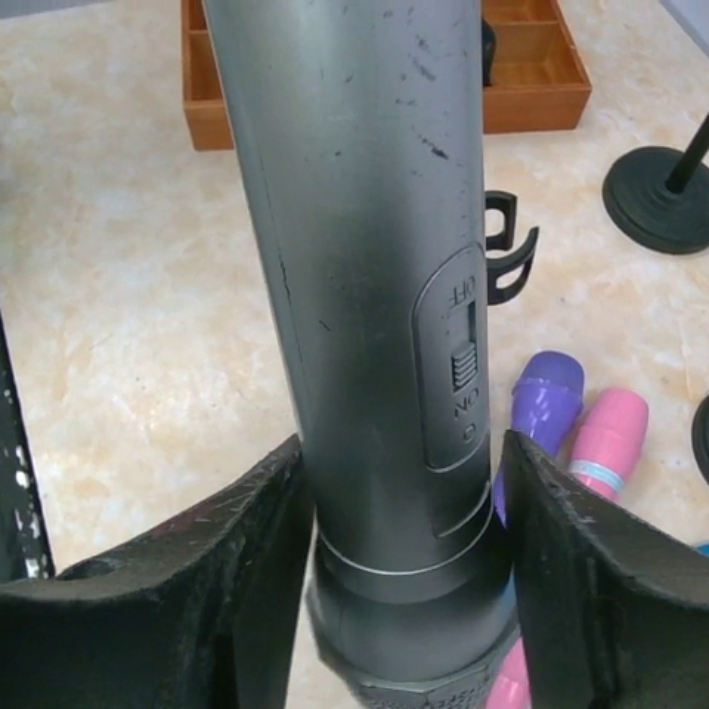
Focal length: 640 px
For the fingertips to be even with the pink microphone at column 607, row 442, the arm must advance 149 millimeters.
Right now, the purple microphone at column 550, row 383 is 291 millimeters from the gripper tips.
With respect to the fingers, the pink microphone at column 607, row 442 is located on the right.
